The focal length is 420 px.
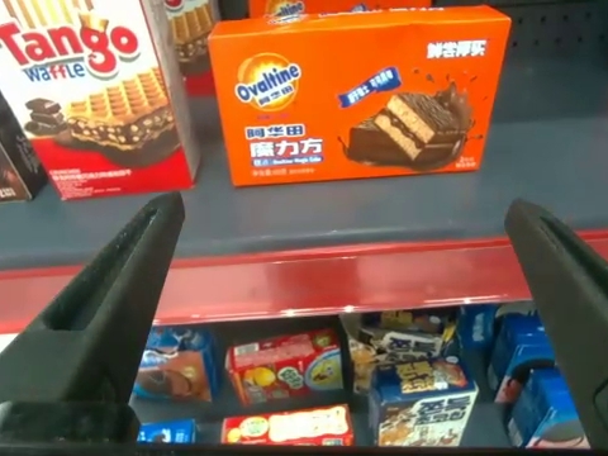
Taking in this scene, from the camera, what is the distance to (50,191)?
0.304 m

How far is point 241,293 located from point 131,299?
15.7 centimetres

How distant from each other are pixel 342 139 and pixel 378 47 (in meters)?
0.061

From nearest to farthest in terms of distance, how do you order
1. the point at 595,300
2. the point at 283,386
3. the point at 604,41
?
the point at 595,300 → the point at 604,41 → the point at 283,386

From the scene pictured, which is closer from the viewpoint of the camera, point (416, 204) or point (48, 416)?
point (48, 416)

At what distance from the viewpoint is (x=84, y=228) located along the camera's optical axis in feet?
0.876

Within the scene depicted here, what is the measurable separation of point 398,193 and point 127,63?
182 millimetres

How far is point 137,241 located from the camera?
103mm

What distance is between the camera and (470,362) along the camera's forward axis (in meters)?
0.615

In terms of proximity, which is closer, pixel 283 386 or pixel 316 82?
pixel 316 82

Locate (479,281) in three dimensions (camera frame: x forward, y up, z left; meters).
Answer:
(0.246, -0.032, -0.106)

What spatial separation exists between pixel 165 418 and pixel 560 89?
639mm

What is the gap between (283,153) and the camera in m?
0.279

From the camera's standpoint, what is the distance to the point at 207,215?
268mm

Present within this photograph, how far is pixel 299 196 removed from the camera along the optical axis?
280 millimetres

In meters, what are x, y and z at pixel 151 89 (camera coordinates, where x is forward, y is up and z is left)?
(0.244, 0.082, 0.090)

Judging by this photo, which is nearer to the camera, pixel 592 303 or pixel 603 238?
pixel 592 303

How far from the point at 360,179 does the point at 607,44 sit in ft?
1.286

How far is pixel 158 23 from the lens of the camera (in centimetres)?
23.6

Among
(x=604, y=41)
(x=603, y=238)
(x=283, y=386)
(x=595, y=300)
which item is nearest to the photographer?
(x=595, y=300)

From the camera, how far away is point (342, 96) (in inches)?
10.10

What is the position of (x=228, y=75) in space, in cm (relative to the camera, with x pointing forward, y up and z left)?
(24.7, 9.1, 4.5)

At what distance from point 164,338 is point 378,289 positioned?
410mm
